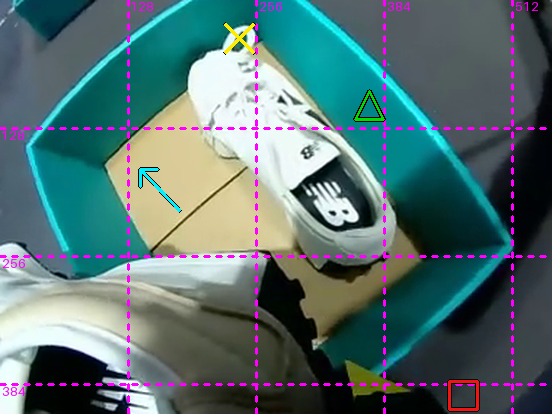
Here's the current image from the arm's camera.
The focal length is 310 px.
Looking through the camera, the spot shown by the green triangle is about 25.9 cm away.
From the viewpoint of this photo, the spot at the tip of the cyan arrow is 37.0 cm away.
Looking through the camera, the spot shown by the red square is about 29.6 cm away.
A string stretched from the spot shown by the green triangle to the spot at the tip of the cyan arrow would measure 28.2 cm.
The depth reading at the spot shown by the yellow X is 35.8 cm.
